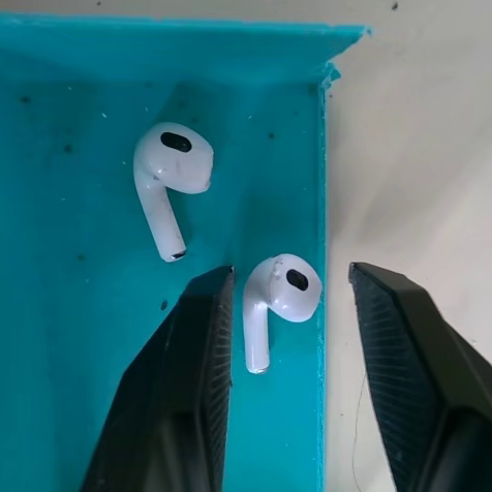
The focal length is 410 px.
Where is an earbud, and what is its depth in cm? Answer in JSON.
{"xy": [173, 155], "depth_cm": 9.8}
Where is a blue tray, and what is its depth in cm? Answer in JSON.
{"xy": [60, 88], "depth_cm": 10.5}
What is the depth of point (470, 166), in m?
0.13
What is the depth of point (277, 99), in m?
0.11
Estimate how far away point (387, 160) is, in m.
0.12
